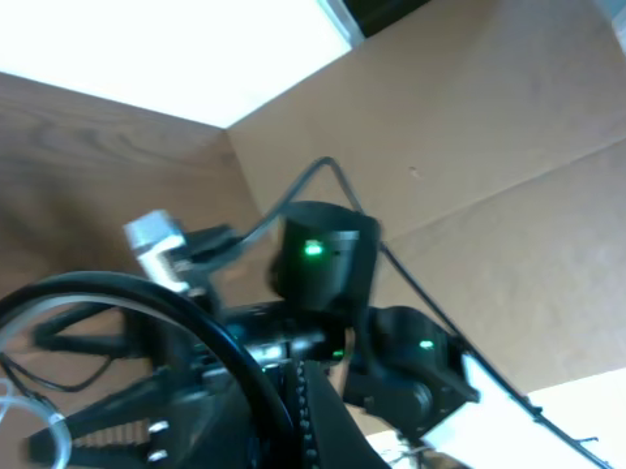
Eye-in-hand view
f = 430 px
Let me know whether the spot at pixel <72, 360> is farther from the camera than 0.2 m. Yes
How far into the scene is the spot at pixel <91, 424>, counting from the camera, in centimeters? 19.9 cm, roughly.
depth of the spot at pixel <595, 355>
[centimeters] The camera is 85.1 cm from the spot at pixel <595, 355>.
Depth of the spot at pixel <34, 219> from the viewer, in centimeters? 46.5 cm or so.
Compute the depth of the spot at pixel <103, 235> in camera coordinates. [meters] The camera is 0.551 m from the spot at pixel <103, 235>.
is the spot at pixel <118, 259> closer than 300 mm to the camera No
